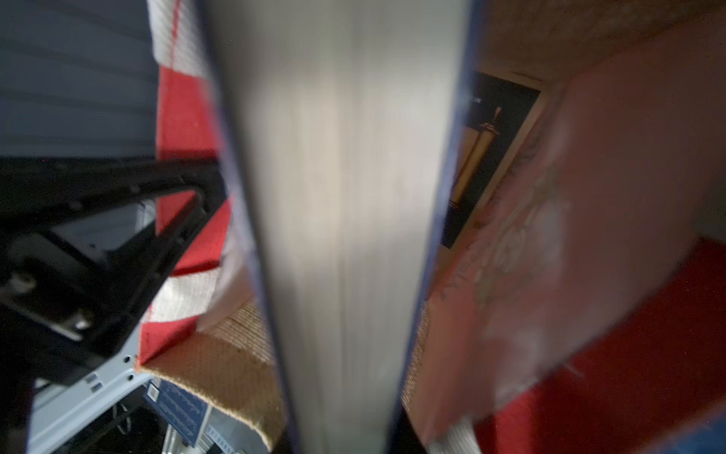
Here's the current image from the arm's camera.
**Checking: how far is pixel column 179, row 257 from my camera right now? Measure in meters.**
0.107

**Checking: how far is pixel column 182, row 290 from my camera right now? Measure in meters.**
0.125

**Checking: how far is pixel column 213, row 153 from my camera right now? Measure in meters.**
0.110

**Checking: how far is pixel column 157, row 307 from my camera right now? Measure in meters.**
0.120

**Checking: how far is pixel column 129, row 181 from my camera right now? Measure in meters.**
0.088

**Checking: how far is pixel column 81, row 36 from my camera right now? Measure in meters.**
0.318

